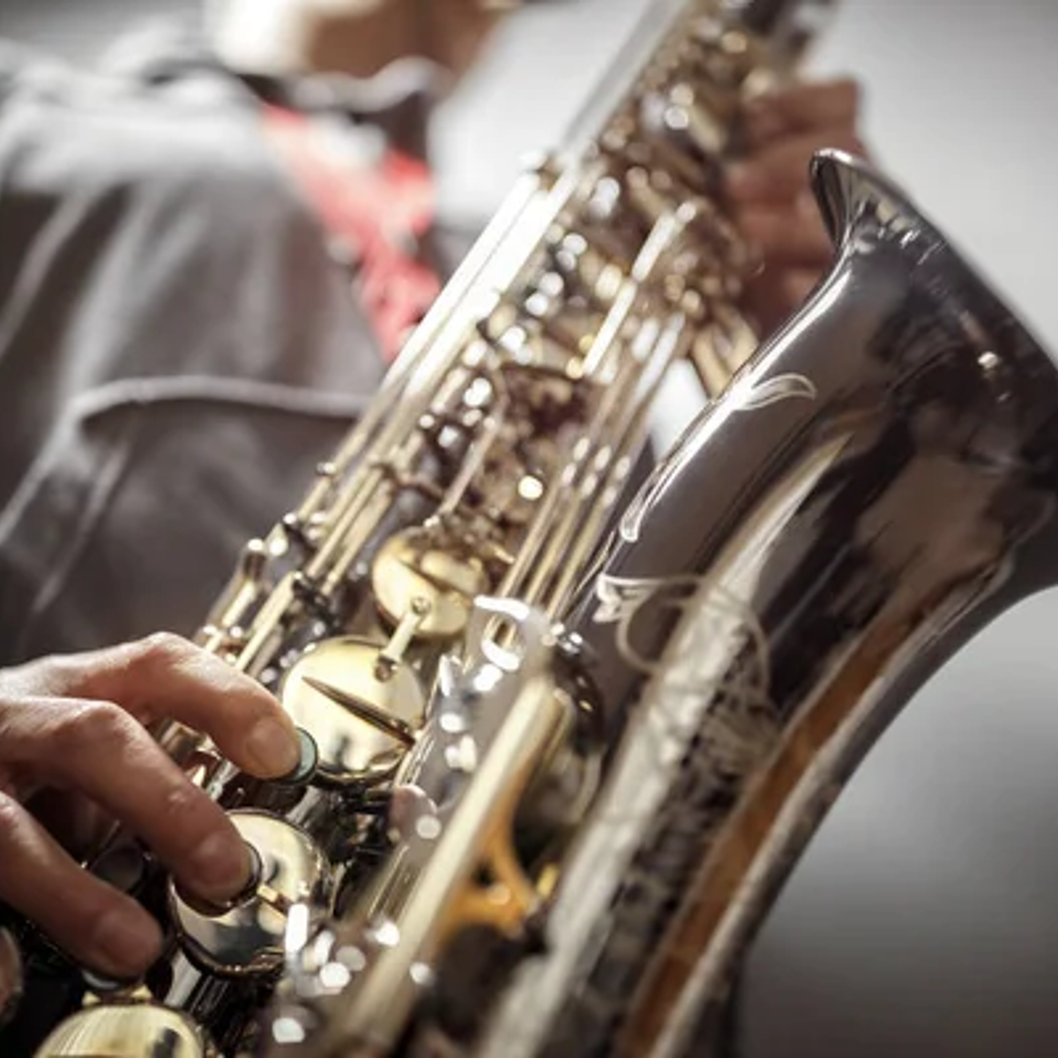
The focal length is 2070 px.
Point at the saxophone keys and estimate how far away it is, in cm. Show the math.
Position in the image: (353, 710)
Opposite edges: (326, 641), (382, 781)
Size in the image = √((382 − 326)² + (781 − 641)²) = 151 px
Physical size ≈ 4.0 cm
Depth = focal length × physical size / size in the image = 2070 × 4.0 / 151 = 54.8 cm
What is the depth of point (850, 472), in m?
0.53
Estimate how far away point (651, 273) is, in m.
0.72
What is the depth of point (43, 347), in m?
0.75
